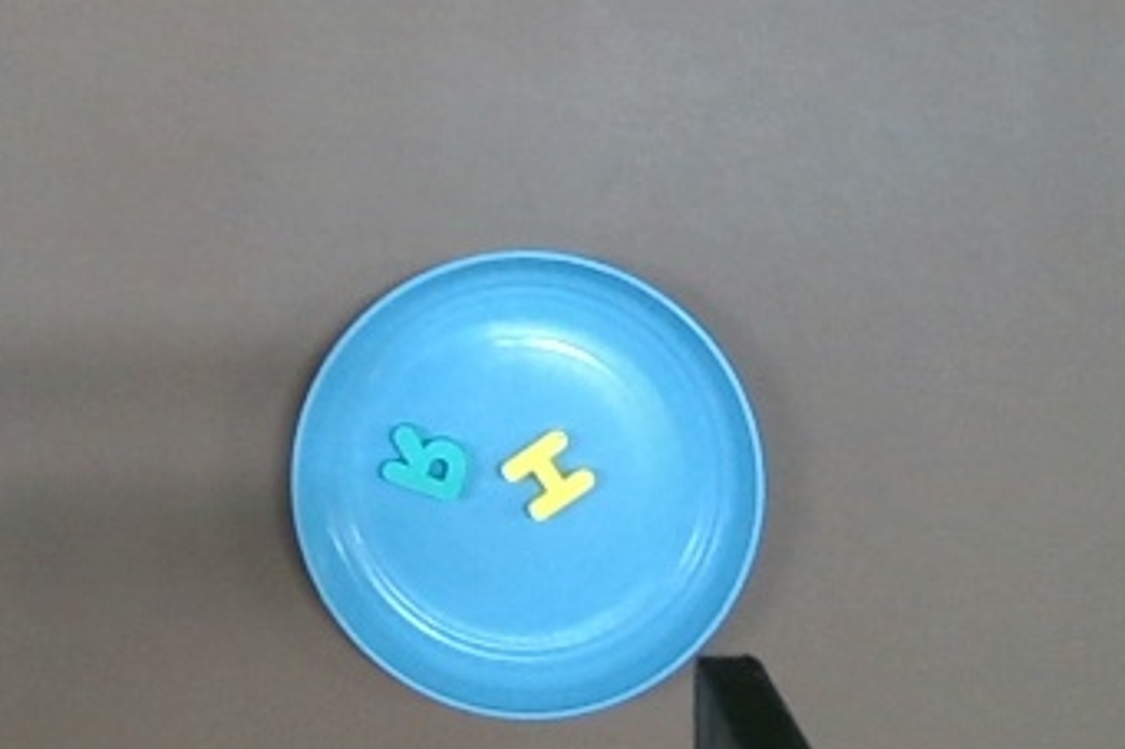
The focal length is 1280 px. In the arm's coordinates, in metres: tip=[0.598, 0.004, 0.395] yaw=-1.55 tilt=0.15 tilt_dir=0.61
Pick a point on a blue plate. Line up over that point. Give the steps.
Blue plate: pixel (526, 486)
Going straight down, the gripper lands at: (452, 360)
Offset right in the picture ≈ 0.031 m
Offset up in the picture ≈ -0.055 m
Picture right, in the arm's axes = (cos(yaw), sin(yaw)) = (cos(-1.55), sin(-1.55)) = (0.021, -1.000)
Picture up, in the arm's axes = (-sin(yaw), cos(yaw)) = (1.000, 0.021)
Move = offset right * picture right + offset up * picture up = 0.031 * (0.021, -1.000) + (-0.055) * (1.000, 0.021) = (-0.054, -0.032) m
Goal = tip + move = (0.598, 0.004) + (-0.054, -0.032) = (0.544, -0.028) m
Length of the move = sqrt((-0.054)^2 + (-0.032)^2) = 0.063 m
Lined up before the move (within 0.02 m)? 0.063 >= 0.02, so no
